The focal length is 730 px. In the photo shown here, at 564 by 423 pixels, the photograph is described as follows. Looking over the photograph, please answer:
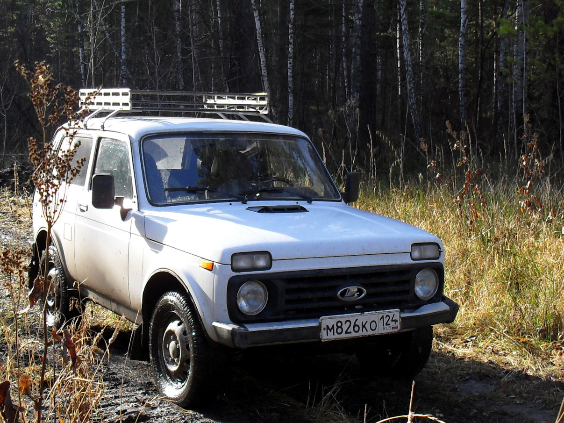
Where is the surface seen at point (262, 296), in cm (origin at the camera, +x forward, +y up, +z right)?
(428, -49, -11)

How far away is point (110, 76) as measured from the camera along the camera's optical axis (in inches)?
892

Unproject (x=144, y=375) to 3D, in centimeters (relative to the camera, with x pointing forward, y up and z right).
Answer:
(519, -116, -97)

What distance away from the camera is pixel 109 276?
538 centimetres

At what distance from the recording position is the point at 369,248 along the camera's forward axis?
4.50 m

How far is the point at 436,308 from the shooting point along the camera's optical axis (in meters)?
4.73

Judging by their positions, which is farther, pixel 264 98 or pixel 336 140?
pixel 336 140

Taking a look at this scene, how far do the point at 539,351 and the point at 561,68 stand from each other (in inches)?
421

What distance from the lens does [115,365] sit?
5.39 m

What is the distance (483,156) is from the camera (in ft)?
60.3

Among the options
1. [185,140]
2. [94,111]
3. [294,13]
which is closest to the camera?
[185,140]

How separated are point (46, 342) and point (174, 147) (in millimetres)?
3001

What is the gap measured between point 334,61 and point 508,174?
17.8m

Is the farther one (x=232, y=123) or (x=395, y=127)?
(x=395, y=127)

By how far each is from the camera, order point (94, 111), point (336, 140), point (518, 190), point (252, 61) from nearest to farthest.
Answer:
point (94, 111) < point (518, 190) < point (252, 61) < point (336, 140)

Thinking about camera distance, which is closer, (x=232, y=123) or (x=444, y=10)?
(x=232, y=123)

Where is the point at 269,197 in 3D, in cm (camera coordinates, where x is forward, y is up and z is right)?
(529, 10, -9)

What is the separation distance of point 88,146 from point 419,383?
328 cm

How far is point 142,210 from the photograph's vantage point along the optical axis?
5.05m

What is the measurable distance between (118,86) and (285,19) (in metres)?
10.2

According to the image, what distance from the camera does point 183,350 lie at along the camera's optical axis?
14.8 ft

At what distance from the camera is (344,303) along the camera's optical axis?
443 cm

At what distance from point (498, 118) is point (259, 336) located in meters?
19.1
